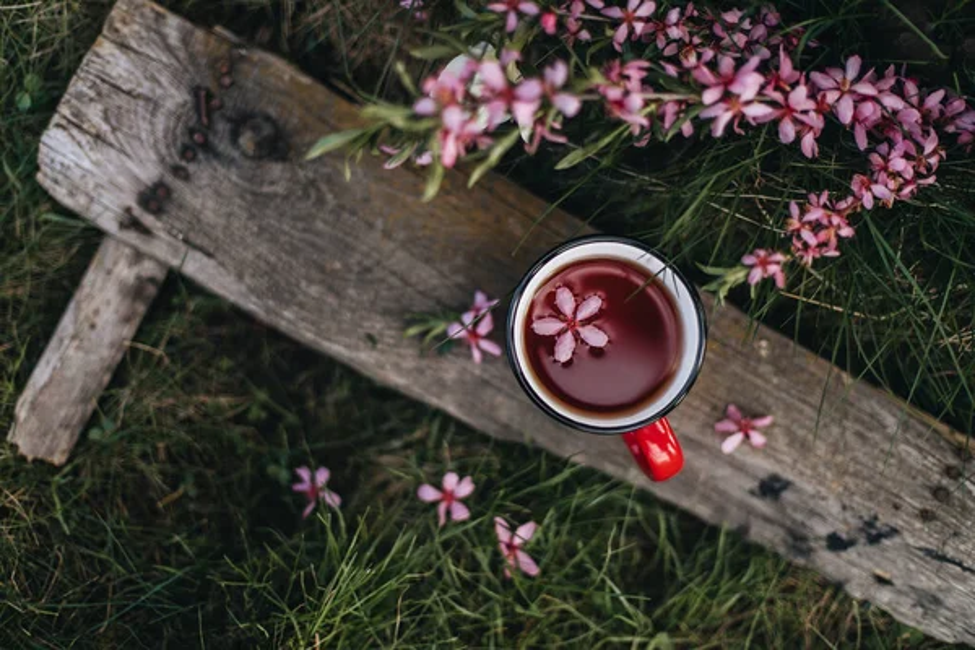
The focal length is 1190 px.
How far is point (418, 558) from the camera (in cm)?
59.7
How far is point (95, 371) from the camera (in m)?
0.58
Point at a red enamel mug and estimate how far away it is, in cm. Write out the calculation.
Position in the image: (615, 350)
Opposite edges: (559, 246), (676, 473)
Apparent size = sqrt((676 - 559)**2 + (473 - 246)**2) = 255 px
True size ~ 11.0 cm
Distance = focal length * true size / apparent size = 1190 * 11.0 / 255 = 51.3 cm
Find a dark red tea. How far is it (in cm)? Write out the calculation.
Position in the image: (608, 355)
Opposite edges: (564, 268), (642, 405)
Apparent size = sqrt((642 - 564)**2 + (405 - 268)**2) = 158 px
True size ~ 6.9 cm
Distance = focal length * true size / apparent size = 1190 * 6.9 / 158 = 52.0 cm
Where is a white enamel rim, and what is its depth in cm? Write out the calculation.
Position in the image: (684, 316)
Opposite edges: (524, 280), (694, 379)
Apparent size = sqrt((694 - 524)**2 + (379 - 280)**2) = 197 px
True size ~ 8.4 cm
Distance = focal length * true size / apparent size = 1190 * 8.4 / 197 = 50.7 cm
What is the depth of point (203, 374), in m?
0.63
